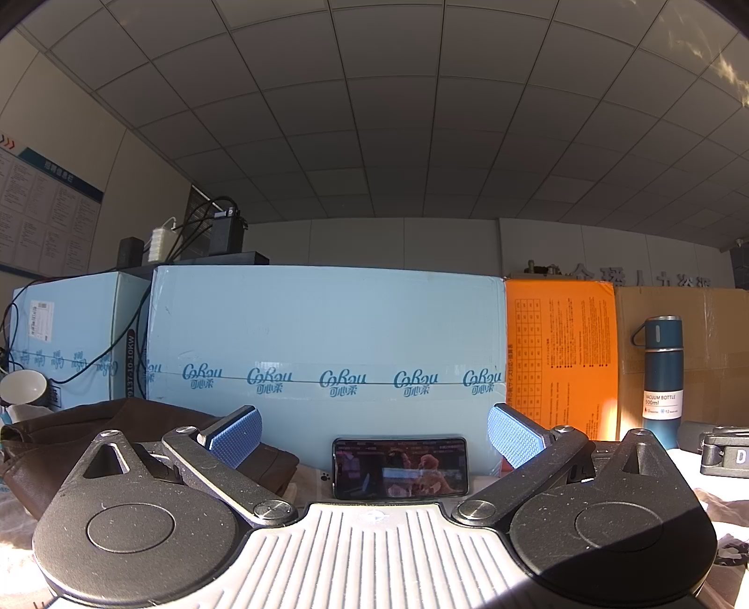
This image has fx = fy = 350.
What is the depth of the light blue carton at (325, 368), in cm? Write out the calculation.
Physical span: about 24.0 cm
Edges: (323, 469), (328, 267)
Span in the image = sqrt((328 - 323)^2 + (469 - 267)^2) = 202 px
Depth = focal length * physical span / span in the image = 350 * 24.0 / 202 = 41.6 cm
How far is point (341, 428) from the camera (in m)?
0.391
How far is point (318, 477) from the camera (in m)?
0.372
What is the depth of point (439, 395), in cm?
41.0
